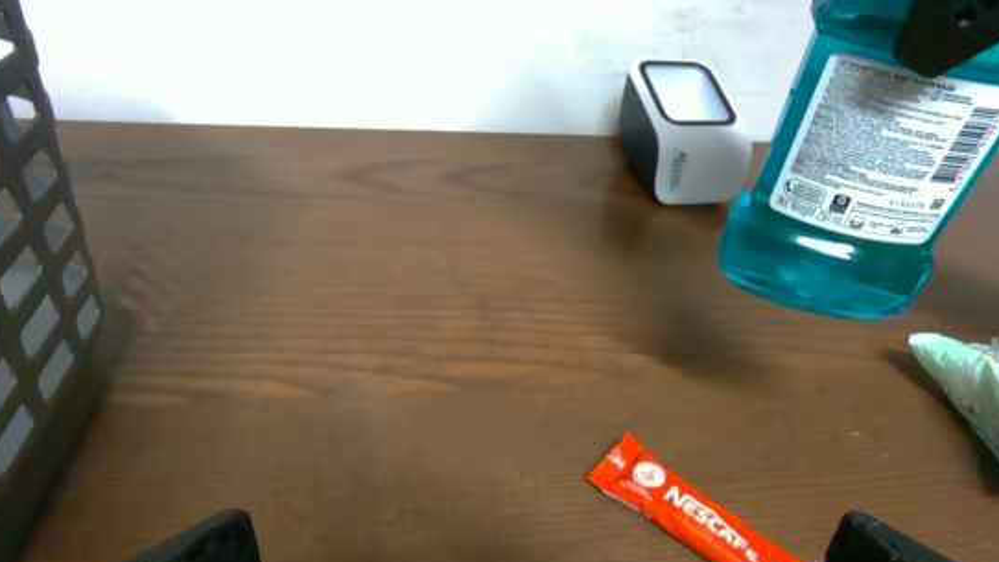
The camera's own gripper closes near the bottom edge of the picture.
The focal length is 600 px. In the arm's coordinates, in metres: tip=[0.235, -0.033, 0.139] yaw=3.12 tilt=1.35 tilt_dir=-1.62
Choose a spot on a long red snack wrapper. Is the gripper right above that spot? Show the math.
Long red snack wrapper: at (631, 476)
Going straight down, the gripper lands: below the image
Gap right in the image ≈ 0.059 m
Gap up in the image ≈ 0.122 m
Image right, in the arm's axes = (cos(yaw), sin(yaw)) = (cos(3.12), sin(3.12)) = (-1.000, 0.022)
Image up, in the arm's axes = (-sin(yaw), cos(yaw)) = (-0.022, -1.000)
Move = gap right · image right + gap up · image up = 0.059 · (-1.000, 0.022) + 0.122 · (-0.022, -1.000) = (-0.062, -0.121) m
Goal = tip + move = (0.235, -0.033) + (-0.062, -0.121) = (0.173, -0.154) m
Length of the move = √((-0.062)² + (-0.121)²) = 0.136 m
Lined up (within 0.02 m)? 0.136 ≥ 0.02, so no
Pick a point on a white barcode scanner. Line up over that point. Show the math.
White barcode scanner: at (684, 137)
Going straight down, the gripper lands: below the image
Gap right in the image ≈ 0.128 m
Gap up in the image ≈ 0.422 m
Image right, in the arm's axes = (cos(yaw), sin(yaw)) = (cos(3.12), sin(3.12)) = (-1.000, 0.022)
Image up, in the arm's axes = (-sin(yaw), cos(yaw)) = (-0.022, -1.000)
Move = gap right · image right + gap up · image up = 0.128 · (-1.000, 0.022) + 0.422 · (-0.022, -1.000) = (-0.137, -0.419) m
Goal = tip + move = (0.235, -0.033) + (-0.137, -0.419) = (0.098, -0.452) m
Length of the move = √((-0.137)² + (-0.419)²) = 0.441 m
Already lined up (within 0.02 m)? 0.441 ≥ 0.02, so no
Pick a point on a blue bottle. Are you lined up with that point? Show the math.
Blue bottle: at (889, 139)
Going straight down, the gripper lands: below the image
Gap right in the image ≈ 0.111 m
Gap up in the image ≈ 0.134 m
Image right, in the arm's axes = (cos(yaw), sin(yaw)) = (cos(3.12), sin(3.12)) = (-1.000, 0.022)
Image up, in the arm's axes = (-sin(yaw), cos(yaw)) = (-0.022, -1.000)
Move = gap right · image right + gap up · image up = 0.111 · (-1.000, 0.022) + 0.134 · (-0.022, -1.000) = (-0.114, -0.132) m
Goal = tip + move = (0.235, -0.033) + (-0.114, -0.132) = (0.121, -0.165) m
Length of the move = √((-0.114)² + (-0.132)²) = 0.174 m
Lined up (within 0.02 m)? 0.174 ≥ 0.02, so no
